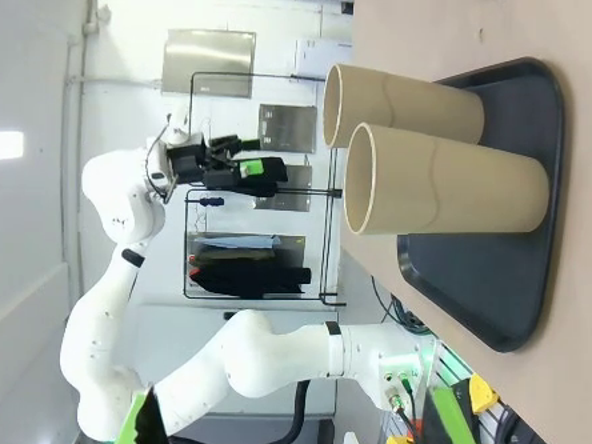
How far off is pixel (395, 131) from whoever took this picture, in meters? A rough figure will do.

0.35 meters

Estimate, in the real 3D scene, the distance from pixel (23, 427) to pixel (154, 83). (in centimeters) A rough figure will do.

318 centimeters

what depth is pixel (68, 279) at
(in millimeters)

4166 millimeters

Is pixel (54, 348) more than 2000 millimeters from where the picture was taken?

yep

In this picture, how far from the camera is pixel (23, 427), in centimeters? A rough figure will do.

293 centimeters

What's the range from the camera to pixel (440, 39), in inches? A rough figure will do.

23 inches

